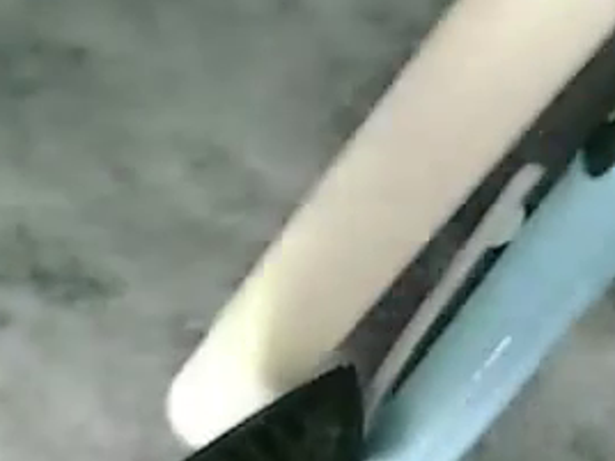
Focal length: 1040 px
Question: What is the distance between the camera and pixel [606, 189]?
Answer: About 0.105 meters

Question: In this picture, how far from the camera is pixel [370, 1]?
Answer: About 0.100 meters

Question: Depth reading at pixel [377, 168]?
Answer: About 0.106 meters

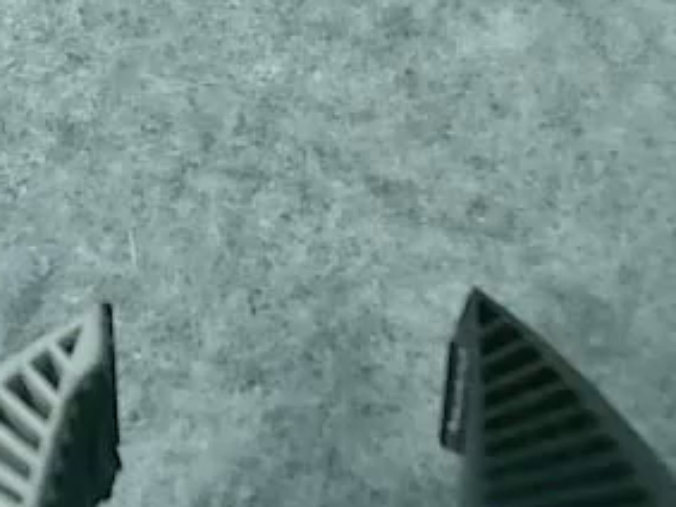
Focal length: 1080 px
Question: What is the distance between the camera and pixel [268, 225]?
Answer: About 0.184 meters

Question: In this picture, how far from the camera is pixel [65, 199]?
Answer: About 0.183 meters

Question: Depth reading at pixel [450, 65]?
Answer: About 0.190 meters

